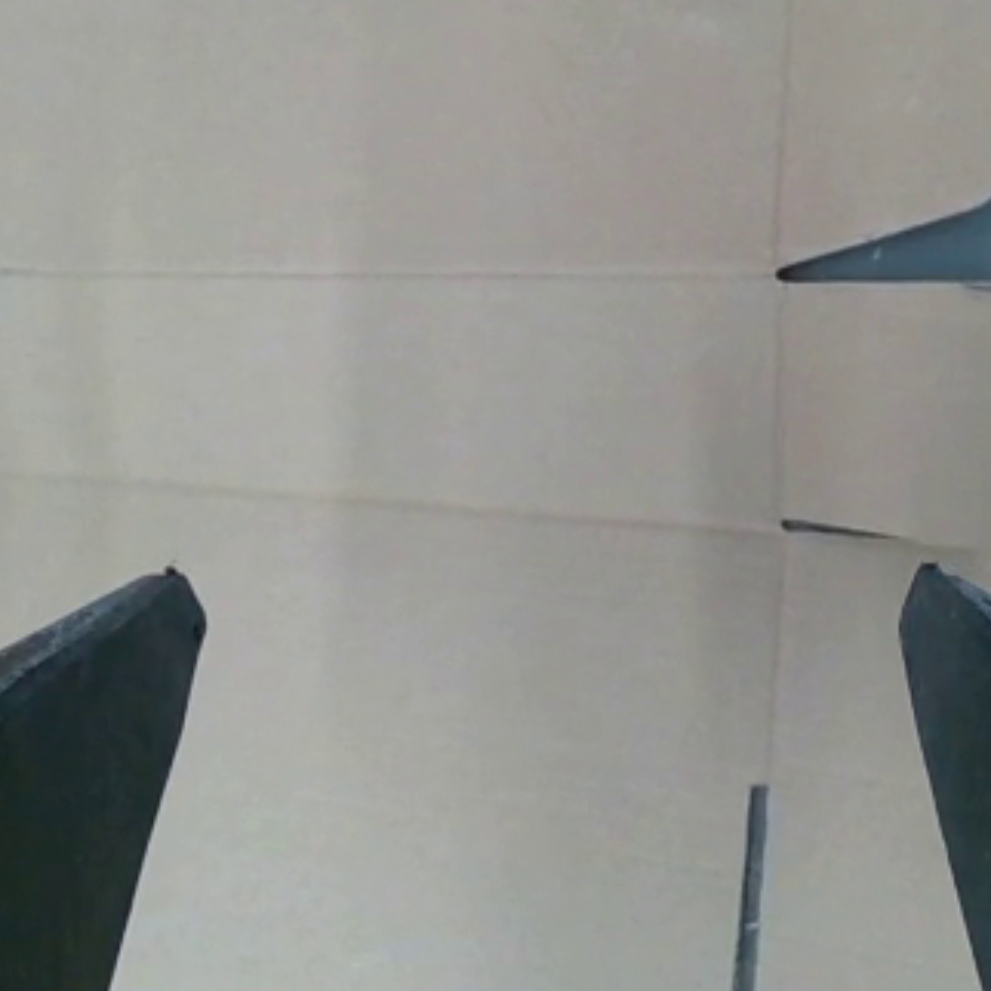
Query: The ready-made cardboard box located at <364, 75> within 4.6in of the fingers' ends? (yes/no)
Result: no
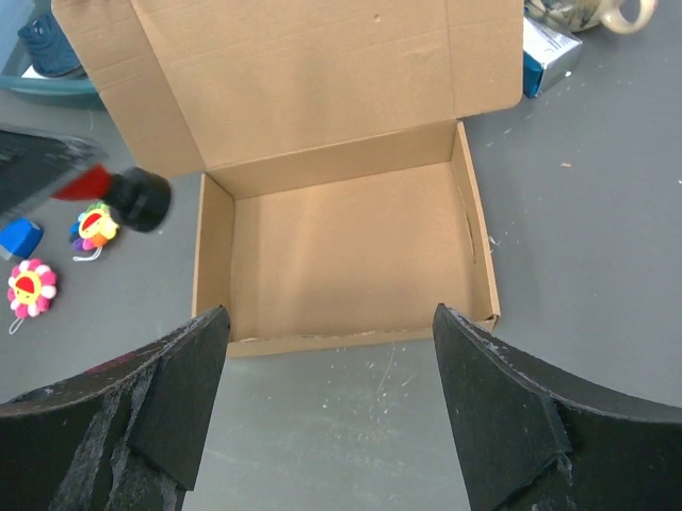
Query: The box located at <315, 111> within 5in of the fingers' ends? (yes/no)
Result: no
